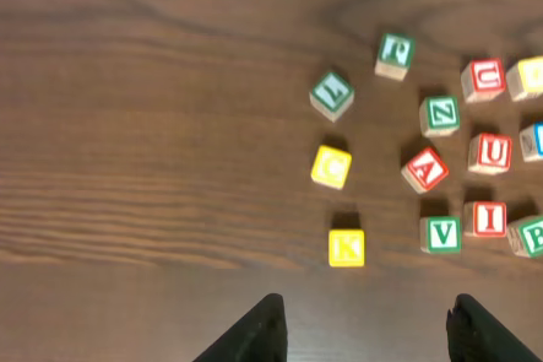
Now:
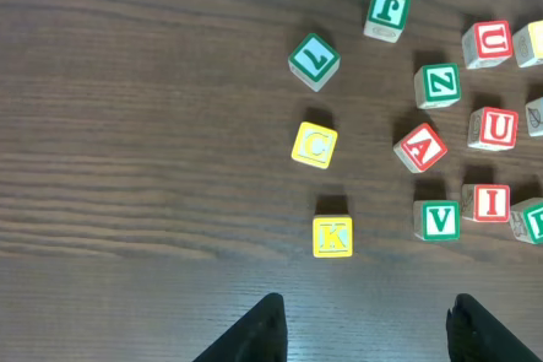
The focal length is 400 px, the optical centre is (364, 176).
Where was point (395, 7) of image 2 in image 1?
[401, 50]
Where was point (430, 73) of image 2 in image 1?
[433, 104]
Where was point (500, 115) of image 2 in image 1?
[495, 140]
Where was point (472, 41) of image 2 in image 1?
[469, 77]
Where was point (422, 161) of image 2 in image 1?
[426, 181]
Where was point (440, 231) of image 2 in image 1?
[443, 244]
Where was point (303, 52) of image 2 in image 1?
[322, 87]
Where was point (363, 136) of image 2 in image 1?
[374, 160]
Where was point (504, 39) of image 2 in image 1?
[497, 76]
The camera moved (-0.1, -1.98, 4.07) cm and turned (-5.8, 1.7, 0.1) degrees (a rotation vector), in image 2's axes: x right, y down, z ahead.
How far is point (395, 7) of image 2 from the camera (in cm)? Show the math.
Same point in image 1: (401, 50)
Lens distortion: small
Corrected for the turn = (401, 50) rotated by (5.8, -1.7, -0.1) degrees = (390, 4)
Disparity in x = 390 - 395 = -5 px, too small to triangulate
Depth ≈ 31.8 cm
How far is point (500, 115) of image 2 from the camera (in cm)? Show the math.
Same point in image 1: (495, 140)
Lens distortion: small
Corrected for the turn = (495, 140) rotated by (5.8, -1.7, -0.1) degrees = (484, 99)
Disparity in x = 484 - 500 = -16 px
Pixels from centre = 484 - 364 = 120 px
Depth = (focal length * move right - pixels from centre * move ahead) / disparity = (400 * (-0.1) - 120 * 4.07) / (-16) = (-40 - 488.4) / (-16) = -528.4 / (-16) = 33.0 cm
